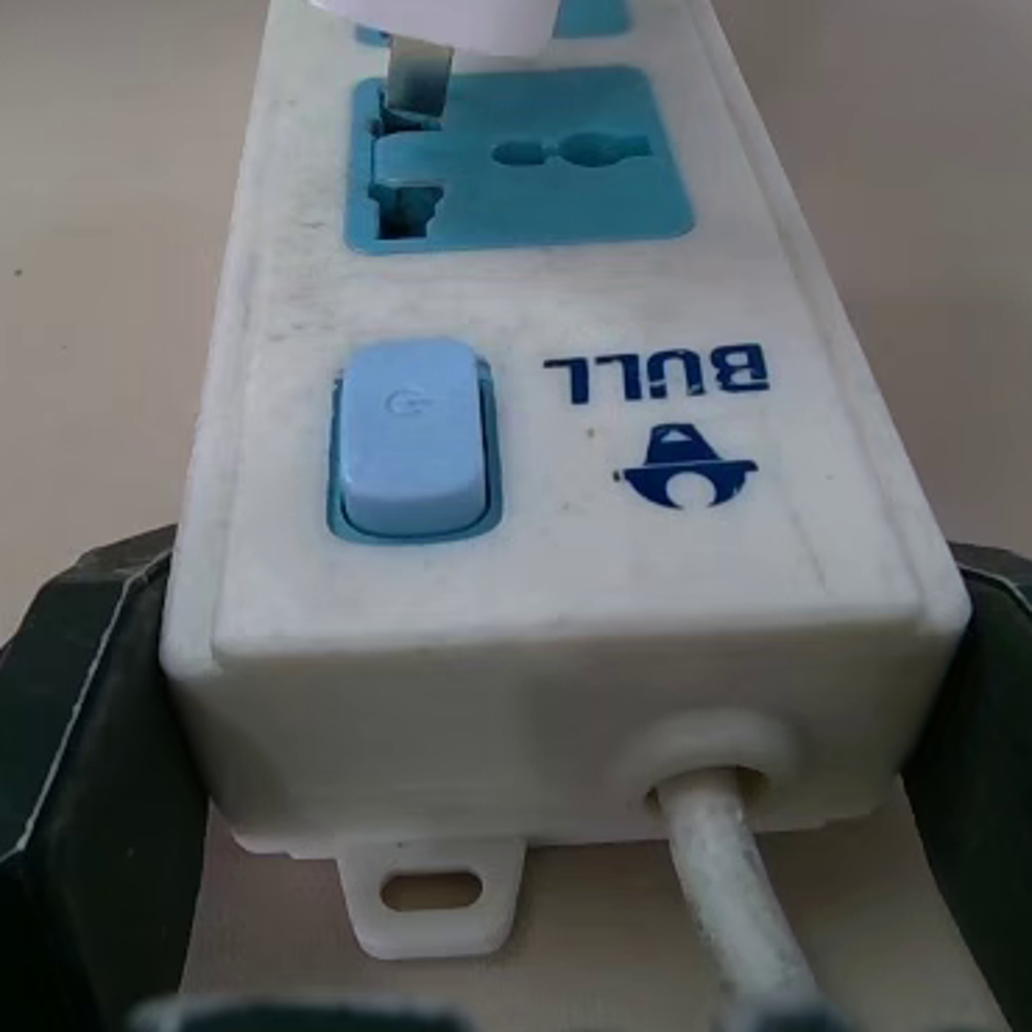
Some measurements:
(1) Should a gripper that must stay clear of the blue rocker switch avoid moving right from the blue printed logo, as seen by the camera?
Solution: no
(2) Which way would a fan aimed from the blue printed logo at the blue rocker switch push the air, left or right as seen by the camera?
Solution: left
